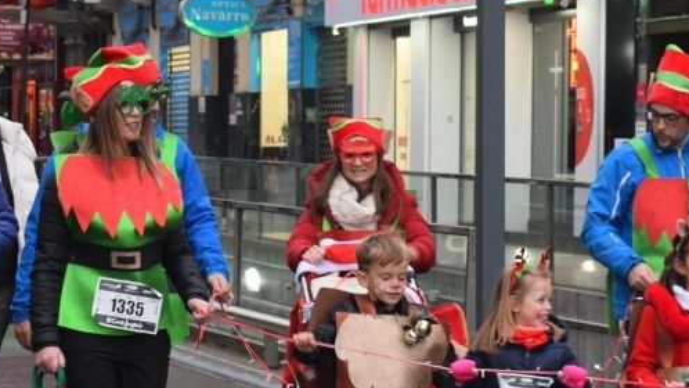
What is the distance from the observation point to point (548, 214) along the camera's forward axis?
15.8m

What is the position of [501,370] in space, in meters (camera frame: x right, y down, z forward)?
(0.52, 0.58, 7.43)

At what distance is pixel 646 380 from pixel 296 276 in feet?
7.08

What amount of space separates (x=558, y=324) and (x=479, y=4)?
4272 mm

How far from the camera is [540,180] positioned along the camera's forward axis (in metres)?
15.7

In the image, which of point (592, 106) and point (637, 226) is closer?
point (637, 226)

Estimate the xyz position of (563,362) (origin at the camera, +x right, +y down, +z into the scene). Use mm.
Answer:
(733, 562, 7504)

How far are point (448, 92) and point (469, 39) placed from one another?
806 millimetres

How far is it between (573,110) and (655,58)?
2.16m

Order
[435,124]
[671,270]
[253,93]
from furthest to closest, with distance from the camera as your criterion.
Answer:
1. [253,93]
2. [435,124]
3. [671,270]

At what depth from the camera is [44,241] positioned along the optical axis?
787 centimetres

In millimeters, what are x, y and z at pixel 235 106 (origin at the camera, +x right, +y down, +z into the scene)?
(-1853, -1499, 38720)

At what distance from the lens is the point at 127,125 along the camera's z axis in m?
7.98

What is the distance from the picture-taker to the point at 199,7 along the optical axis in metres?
33.9

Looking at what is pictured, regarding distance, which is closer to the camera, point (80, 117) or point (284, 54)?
point (80, 117)

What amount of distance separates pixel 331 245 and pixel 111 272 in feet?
4.14

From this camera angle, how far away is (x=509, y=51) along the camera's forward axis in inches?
1156

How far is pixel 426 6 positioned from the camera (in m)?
31.1

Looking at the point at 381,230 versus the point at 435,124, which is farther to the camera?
the point at 435,124

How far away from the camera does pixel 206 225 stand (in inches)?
322

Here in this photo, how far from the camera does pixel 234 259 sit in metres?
18.1

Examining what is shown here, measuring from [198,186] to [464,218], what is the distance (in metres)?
9.64

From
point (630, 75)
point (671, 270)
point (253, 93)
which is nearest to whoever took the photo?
point (671, 270)
